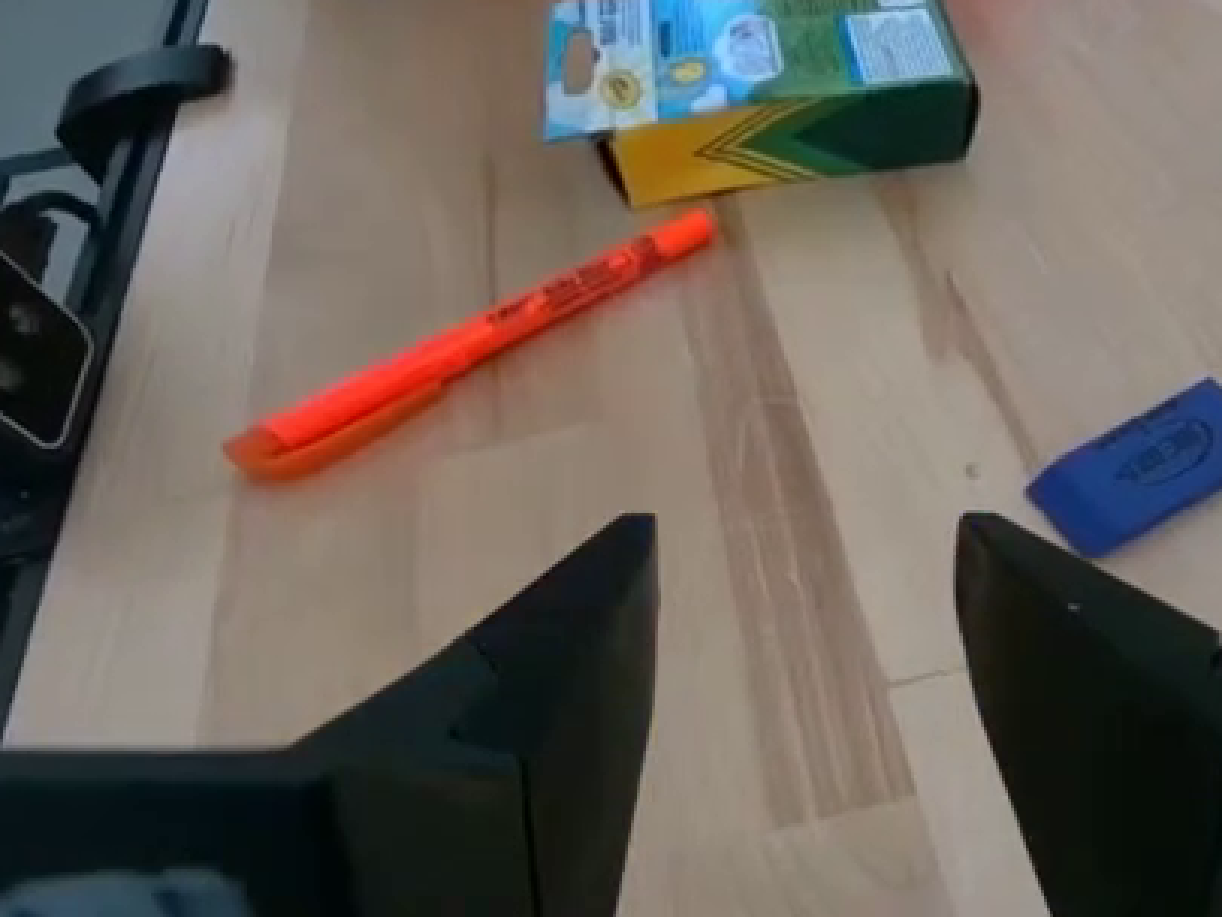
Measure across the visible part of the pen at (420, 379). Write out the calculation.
True size ≈ 13.5 cm
Endpoints: (239, 470), (716, 231)
Size in the image = √((716 − 239)² + (470 − 231)²) = 534 px
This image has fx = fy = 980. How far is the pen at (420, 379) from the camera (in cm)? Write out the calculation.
Depth = focal length × true size / size in the image = 980 × 13.5 / 534 = 24.8 cm
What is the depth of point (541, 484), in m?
0.229
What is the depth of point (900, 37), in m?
0.272
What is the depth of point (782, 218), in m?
0.273
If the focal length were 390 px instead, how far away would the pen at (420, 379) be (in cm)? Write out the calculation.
Depth = focal length × true size / size in the image = 390 × 13.5 / 534 = 9.9 cm
